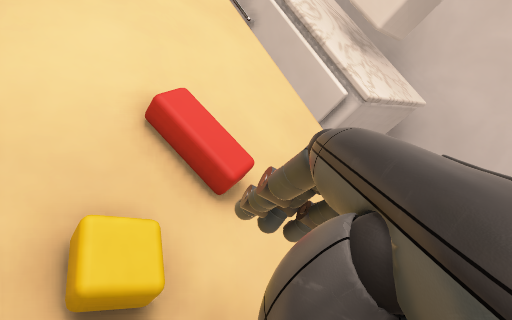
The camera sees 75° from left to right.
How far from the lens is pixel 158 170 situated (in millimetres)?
349

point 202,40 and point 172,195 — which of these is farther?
point 202,40

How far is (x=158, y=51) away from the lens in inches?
19.01

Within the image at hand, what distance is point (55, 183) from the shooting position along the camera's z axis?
27.7 centimetres

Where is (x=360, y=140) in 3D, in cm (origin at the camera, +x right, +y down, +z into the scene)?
(3.6, -0.7, 11.5)

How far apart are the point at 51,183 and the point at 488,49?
1.79 m

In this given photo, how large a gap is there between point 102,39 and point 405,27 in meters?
1.30

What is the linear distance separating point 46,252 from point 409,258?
25.6 cm

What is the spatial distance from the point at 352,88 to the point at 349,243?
1.11 m

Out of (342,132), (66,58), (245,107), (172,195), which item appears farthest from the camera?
(245,107)

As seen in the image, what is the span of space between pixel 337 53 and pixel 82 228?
3.532ft

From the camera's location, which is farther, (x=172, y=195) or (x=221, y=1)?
(x=221, y=1)

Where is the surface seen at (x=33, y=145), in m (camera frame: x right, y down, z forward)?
(-0.191, -0.012, 0.286)

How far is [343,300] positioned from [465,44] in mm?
1836

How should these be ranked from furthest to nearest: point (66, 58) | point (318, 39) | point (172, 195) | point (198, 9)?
point (318, 39)
point (198, 9)
point (66, 58)
point (172, 195)

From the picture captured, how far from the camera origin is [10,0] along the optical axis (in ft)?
1.23

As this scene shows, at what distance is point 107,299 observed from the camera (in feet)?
0.72

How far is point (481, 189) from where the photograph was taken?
7.1cm

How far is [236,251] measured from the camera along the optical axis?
34.3 centimetres

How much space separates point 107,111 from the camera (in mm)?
357

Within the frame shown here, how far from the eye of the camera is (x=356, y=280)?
0.266 feet

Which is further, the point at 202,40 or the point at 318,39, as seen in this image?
the point at 318,39

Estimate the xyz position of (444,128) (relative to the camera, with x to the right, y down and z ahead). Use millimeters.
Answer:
(926, -155, 1633)
